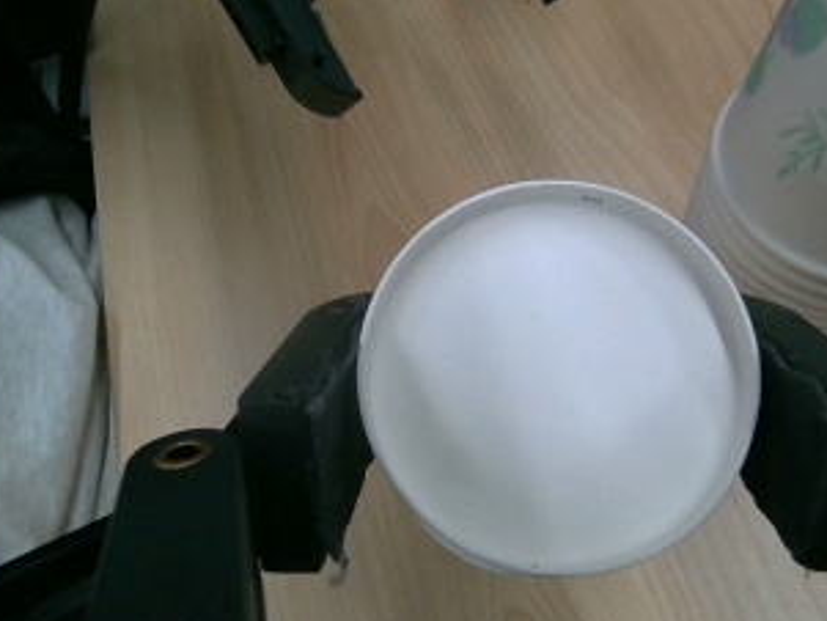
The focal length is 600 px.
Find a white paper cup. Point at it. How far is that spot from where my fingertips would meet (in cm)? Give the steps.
Where the fingertips would meet: at (543, 339), depth: about 11.2 cm
White paper cup: at (559, 366), depth: about 8.1 cm
Forward = object depth - fingertip depth = 8.1 - 11.2 = -3.1 cm
Right of the fingertips: about 0.0 cm
Down from the fingertips: about 0.2 cm
Straight-line distance = sqrt(forward^2 + right^2 + down^2) = sqrt((-3.1)^2 + 0.0^2 + 0.2^2) = 3.1 cm
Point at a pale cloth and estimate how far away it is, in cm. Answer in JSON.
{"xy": [15, 421], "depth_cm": 21.7}
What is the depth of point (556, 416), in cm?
8.0
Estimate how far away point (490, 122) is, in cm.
29.0
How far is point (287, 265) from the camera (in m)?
0.266
